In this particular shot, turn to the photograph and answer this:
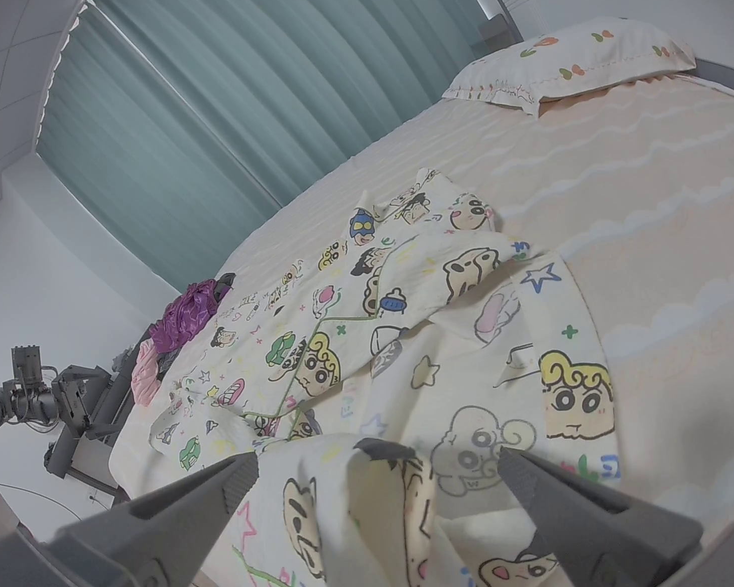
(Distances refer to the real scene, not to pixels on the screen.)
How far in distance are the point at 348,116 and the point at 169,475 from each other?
1668 mm

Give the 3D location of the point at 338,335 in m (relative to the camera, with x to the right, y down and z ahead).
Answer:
(-0.021, 0.032, 0.193)

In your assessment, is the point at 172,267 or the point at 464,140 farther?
the point at 172,267

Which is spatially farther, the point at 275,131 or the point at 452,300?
the point at 275,131

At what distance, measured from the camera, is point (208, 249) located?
6.566ft

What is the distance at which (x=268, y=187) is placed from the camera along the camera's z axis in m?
1.652

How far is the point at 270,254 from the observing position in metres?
0.706

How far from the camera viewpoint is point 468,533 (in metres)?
0.070

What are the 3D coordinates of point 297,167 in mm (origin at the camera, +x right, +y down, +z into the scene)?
(-435, -799, 1554)

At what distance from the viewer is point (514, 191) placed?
22.2 cm

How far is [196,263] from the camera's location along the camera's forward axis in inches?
82.81

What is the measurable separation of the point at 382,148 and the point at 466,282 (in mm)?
866

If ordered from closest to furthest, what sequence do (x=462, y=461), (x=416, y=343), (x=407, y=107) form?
(x=462, y=461) < (x=416, y=343) < (x=407, y=107)

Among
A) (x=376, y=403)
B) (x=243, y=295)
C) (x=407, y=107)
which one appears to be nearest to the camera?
(x=376, y=403)

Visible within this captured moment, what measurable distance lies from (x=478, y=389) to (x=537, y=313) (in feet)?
0.167

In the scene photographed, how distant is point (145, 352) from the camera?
69.7 cm

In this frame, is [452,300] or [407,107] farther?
[407,107]

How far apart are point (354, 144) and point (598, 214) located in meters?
1.551

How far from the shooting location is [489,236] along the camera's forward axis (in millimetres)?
166

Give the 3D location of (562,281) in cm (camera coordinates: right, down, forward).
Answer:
(10.7, -0.9, 12.2)

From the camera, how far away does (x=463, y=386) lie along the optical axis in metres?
0.127

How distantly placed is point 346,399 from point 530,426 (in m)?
0.117

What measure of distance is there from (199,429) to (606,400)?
14.89 inches
